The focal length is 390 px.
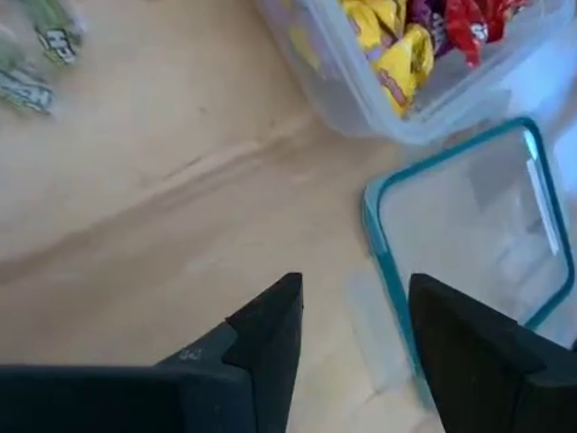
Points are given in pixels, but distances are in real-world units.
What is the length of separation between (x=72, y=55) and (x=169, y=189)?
7.2 cm

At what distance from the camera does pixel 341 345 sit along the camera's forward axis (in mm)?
247

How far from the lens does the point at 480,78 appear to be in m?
0.23

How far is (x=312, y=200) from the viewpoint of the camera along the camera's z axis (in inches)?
9.48

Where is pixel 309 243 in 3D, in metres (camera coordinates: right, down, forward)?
(0.013, 0.016, 0.238)

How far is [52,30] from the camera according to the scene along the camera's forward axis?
0.575 feet

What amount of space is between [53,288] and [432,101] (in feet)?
0.71

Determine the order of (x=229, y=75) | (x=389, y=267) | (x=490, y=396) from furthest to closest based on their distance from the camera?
(x=389, y=267)
(x=229, y=75)
(x=490, y=396)

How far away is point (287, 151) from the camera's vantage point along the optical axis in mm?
233

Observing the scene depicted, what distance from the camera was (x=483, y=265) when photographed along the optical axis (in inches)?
12.56

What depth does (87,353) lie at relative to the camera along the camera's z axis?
0.578ft

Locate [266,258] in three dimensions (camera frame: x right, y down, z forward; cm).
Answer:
(-1.2, 2.4, 22.3)

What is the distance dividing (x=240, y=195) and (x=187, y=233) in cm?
3.6

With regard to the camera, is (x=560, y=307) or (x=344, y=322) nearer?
(x=344, y=322)

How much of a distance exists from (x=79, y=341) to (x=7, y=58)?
12.3 cm

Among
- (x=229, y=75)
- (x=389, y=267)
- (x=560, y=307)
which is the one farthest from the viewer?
(x=560, y=307)

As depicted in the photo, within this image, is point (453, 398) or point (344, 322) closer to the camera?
point (453, 398)

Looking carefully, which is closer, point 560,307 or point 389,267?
point 389,267

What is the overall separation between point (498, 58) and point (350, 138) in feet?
0.36

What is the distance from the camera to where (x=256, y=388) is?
2.60 inches

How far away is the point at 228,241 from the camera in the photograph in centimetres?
21.2

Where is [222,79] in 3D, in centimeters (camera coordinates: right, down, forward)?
(-3.6, -7.4, 21.5)

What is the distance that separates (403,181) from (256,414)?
0.780 ft
